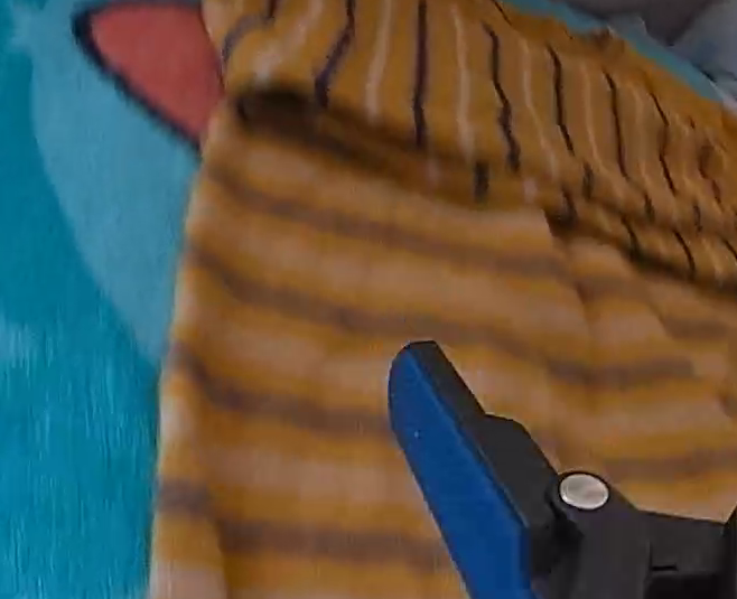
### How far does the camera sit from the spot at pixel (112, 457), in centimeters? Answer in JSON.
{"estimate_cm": 17.2}

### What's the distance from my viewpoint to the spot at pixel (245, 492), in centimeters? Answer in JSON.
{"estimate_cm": 17.5}

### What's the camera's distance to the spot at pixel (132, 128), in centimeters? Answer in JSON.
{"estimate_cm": 24.2}

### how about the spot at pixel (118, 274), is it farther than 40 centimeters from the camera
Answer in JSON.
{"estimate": false}

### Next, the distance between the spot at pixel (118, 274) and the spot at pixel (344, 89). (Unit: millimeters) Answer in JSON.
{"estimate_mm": 117}

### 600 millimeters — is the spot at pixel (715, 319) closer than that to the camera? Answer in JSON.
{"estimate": true}

